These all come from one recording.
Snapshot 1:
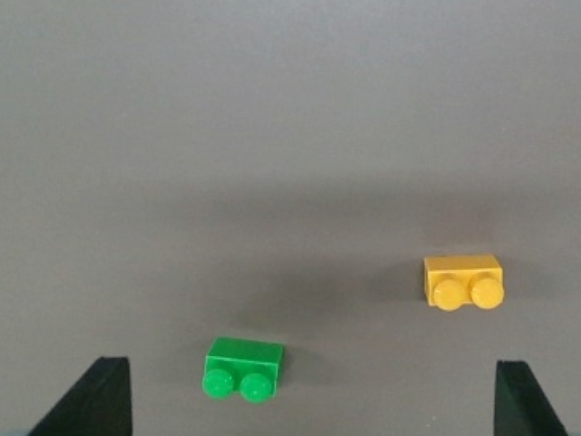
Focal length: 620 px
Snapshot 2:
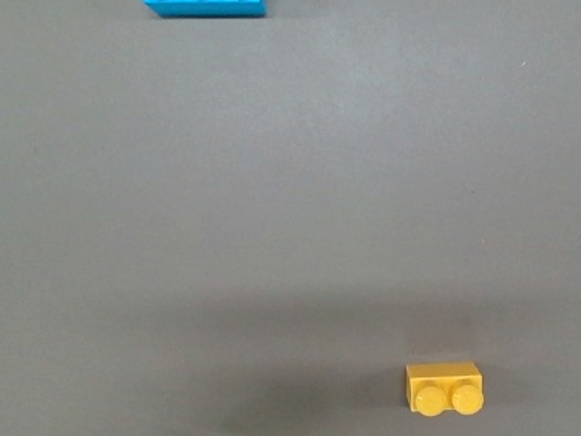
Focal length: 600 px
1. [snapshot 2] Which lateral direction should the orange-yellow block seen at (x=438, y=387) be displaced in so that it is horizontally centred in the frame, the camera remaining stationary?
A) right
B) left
B
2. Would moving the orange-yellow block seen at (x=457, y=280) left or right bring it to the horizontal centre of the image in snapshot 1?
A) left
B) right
A
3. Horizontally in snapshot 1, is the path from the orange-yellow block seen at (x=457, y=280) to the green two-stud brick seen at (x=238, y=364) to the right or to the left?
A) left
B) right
A
